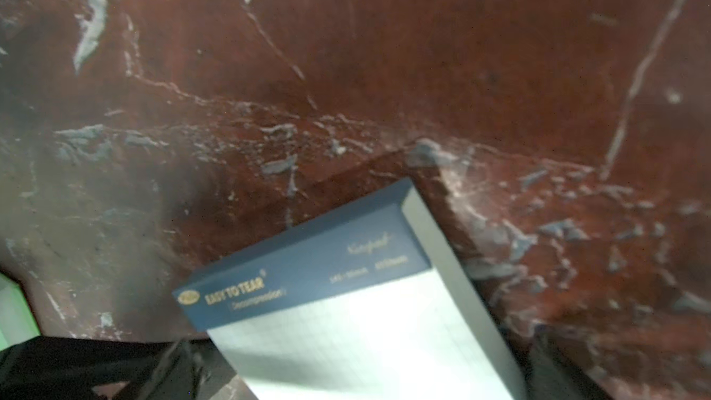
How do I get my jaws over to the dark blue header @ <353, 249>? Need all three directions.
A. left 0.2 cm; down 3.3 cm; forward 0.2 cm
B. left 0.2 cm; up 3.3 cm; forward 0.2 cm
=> B
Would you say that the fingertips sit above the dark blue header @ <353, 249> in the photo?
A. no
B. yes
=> A
